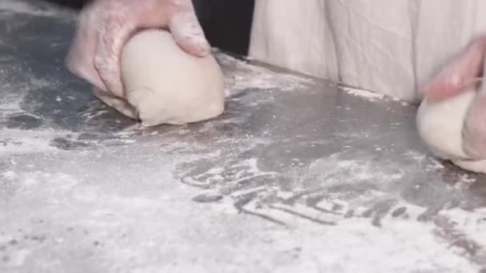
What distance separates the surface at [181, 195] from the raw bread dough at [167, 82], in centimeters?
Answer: 17.0 cm
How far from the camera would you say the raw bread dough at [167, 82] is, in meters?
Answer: 1.186 m
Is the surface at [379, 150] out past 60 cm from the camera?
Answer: Yes
